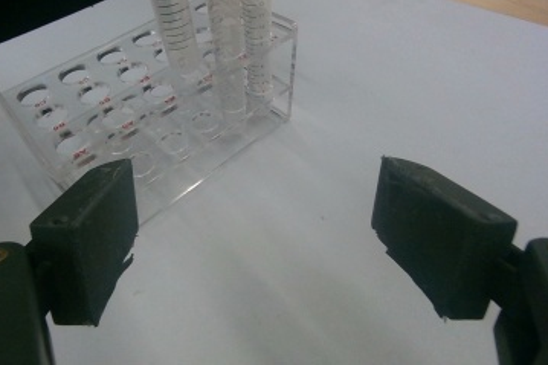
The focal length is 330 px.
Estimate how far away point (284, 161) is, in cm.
22.3
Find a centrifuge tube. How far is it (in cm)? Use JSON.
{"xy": [171, 29], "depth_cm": 15.5}
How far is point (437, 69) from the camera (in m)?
0.27
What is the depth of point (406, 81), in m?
0.26
